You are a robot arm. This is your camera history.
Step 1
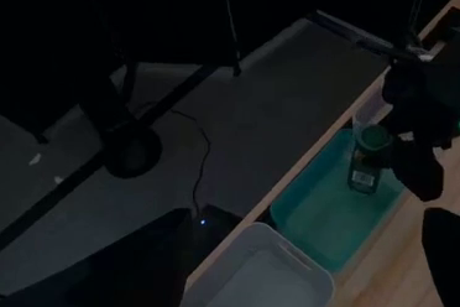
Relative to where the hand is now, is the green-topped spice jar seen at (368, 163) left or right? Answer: right
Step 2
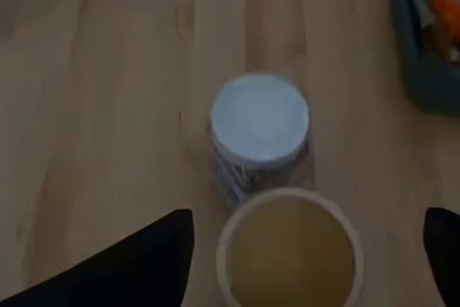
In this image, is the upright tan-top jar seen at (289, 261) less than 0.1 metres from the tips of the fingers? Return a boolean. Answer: true
